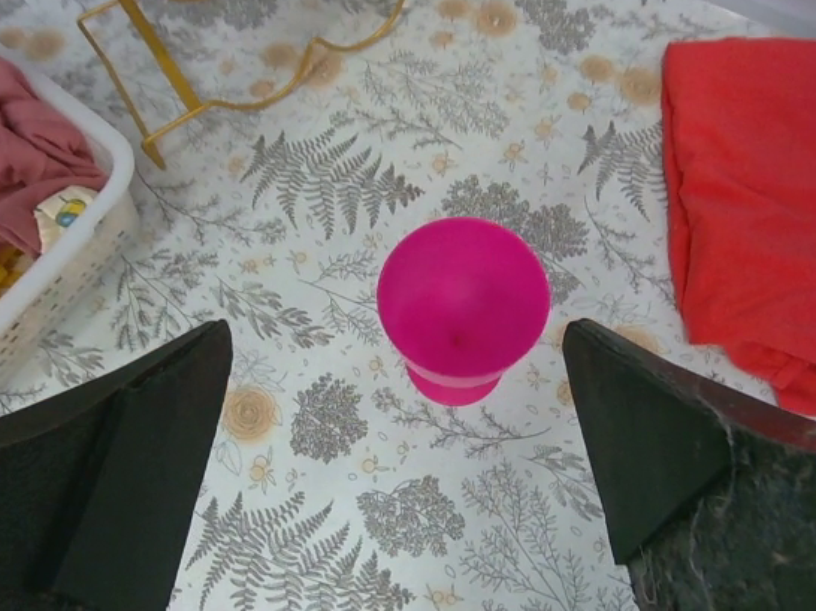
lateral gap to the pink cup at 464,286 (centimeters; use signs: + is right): 3.9
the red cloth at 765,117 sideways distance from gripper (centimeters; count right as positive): 29.1
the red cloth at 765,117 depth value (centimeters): 46.2
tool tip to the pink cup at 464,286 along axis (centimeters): 14.0
